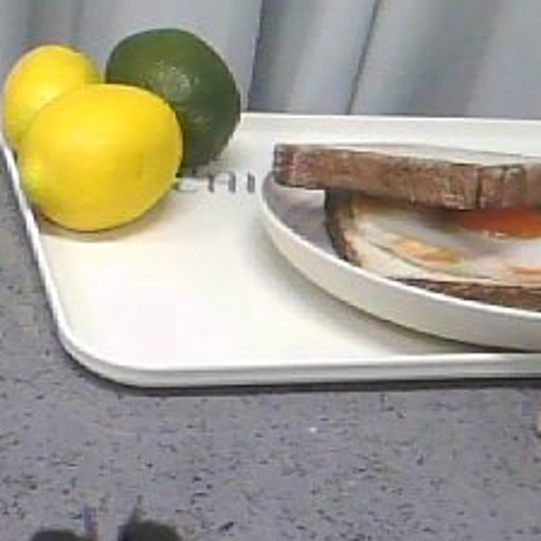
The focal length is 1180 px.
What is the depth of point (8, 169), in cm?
57.7
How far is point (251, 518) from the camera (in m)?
0.373
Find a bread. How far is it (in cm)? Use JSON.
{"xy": [426, 176], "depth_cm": 47.8}
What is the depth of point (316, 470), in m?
0.400
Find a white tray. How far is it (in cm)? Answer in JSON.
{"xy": [176, 299], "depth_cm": 49.5}
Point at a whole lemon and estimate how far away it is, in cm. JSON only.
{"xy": [102, 152], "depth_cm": 51.3}
